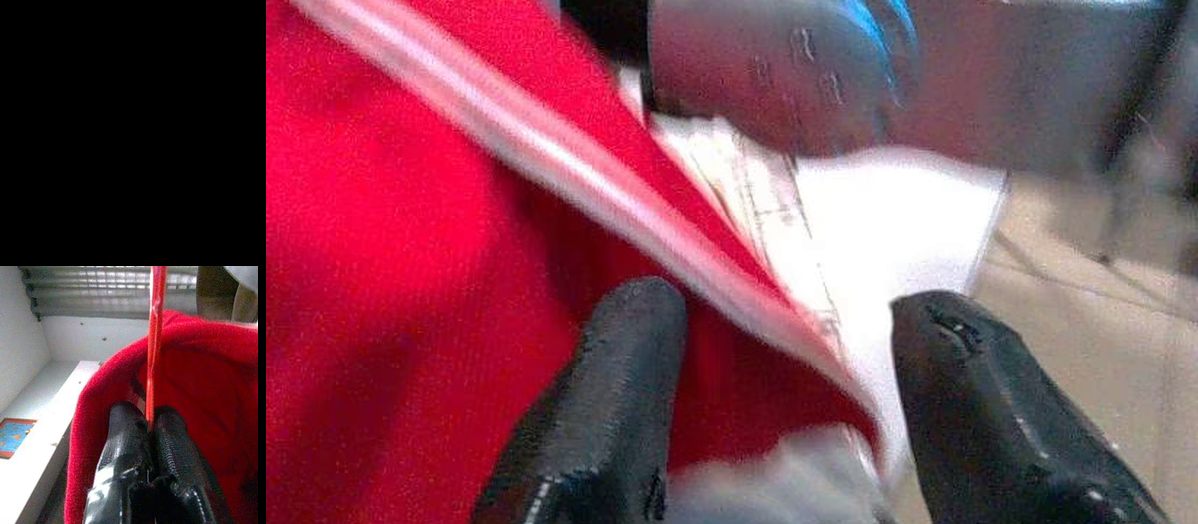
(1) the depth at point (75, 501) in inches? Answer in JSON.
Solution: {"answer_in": 3.4}
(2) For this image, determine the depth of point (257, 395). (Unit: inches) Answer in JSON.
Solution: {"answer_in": 4.7}
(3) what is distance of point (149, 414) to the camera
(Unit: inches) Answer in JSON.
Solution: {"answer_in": 3.2}
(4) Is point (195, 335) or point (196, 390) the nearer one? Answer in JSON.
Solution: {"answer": "point (195, 335)"}
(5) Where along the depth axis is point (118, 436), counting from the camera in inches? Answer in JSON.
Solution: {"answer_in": 2.6}
